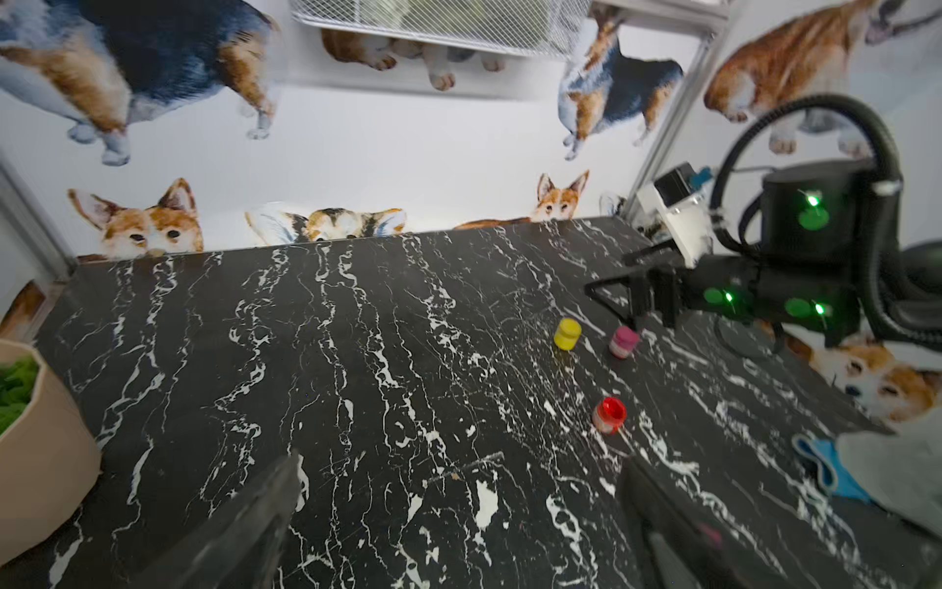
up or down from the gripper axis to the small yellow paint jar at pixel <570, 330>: down
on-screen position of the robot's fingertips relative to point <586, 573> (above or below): above
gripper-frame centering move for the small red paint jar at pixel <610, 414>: 18.8 cm to the right; 23.3 cm down
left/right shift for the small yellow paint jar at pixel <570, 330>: 16.5 cm to the right
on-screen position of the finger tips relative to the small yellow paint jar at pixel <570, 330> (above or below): below
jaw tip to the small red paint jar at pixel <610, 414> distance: 38.4 cm
